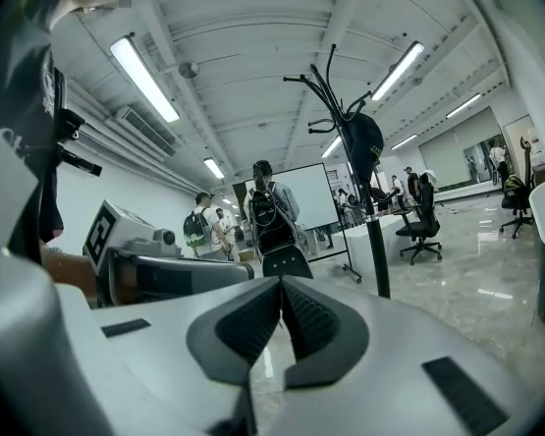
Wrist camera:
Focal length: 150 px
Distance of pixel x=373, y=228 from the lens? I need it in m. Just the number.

0.49

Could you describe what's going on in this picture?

A wide, fisheye view shows a bright indoor room with a shiny floor, white walls and long ceiling lights. Several people are standing around, some wearing backpacks, near a large white board, a coat stand and black office chairs. In the foreground are the pale body and dark jaws of a gripper.

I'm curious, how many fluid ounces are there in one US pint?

There are 16 US fluid ounces in one US pint.

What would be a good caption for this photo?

A gripper's-eye view of people gathered in a bright, white workspace.

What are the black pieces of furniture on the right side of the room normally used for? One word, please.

Sitting

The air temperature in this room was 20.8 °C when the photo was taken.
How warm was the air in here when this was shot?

The air in the room was 20.8 °C.

